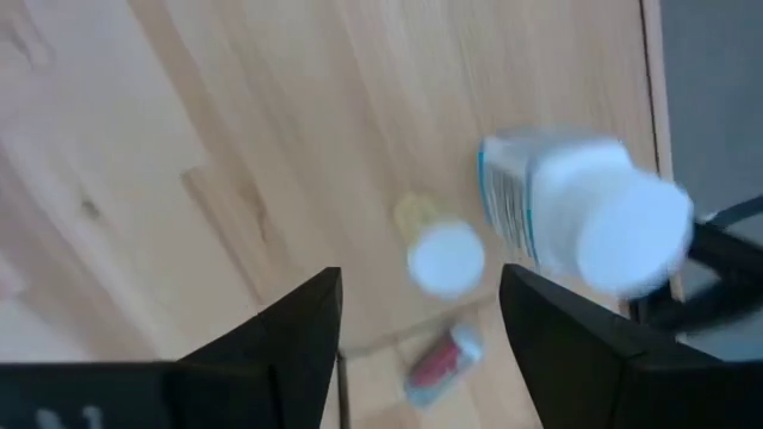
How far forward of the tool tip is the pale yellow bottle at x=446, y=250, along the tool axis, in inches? 1.1
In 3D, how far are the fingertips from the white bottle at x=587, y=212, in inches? 2.1
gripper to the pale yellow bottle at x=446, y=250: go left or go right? right
